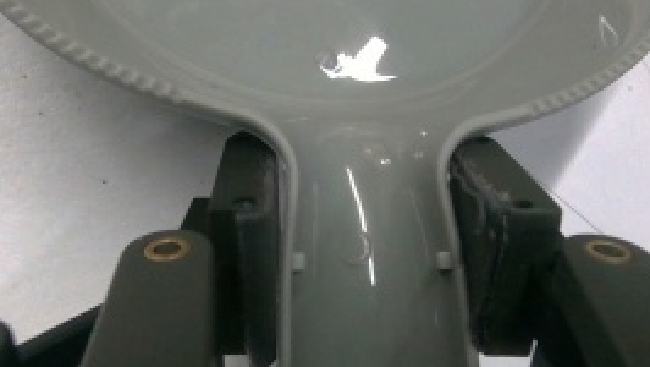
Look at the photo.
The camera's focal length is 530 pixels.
what depth is pixel <443, 94> at
0.127 m
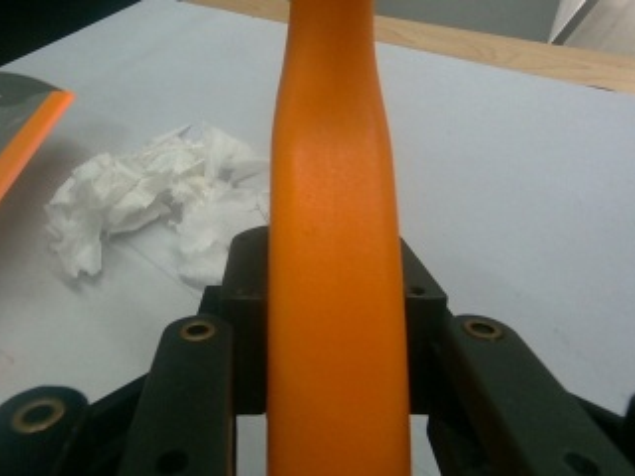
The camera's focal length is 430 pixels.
what depth is pixel <237, 258> at
0.092 m
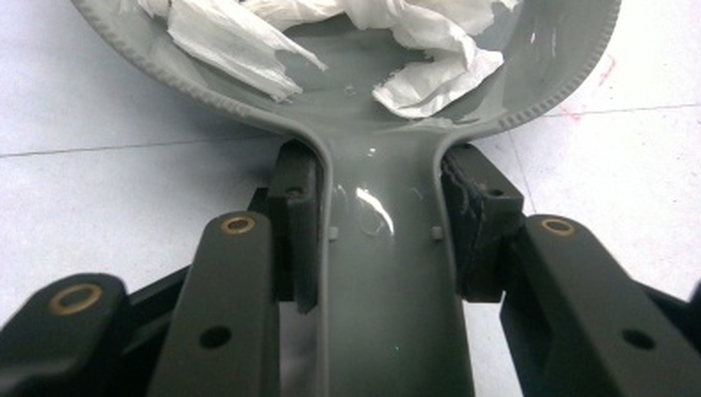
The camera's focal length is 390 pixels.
what depth is pixel <620, 195> at
0.139 m
